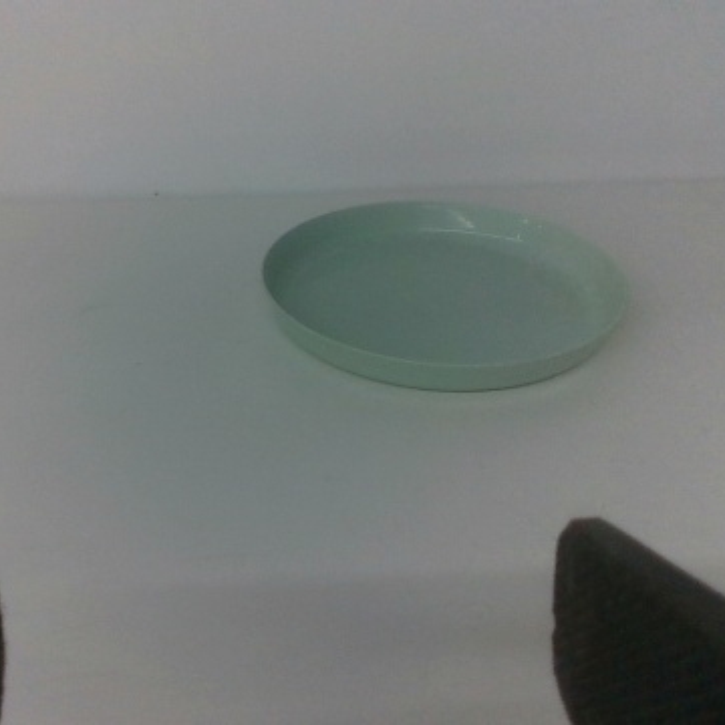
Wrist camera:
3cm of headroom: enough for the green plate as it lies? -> Yes.
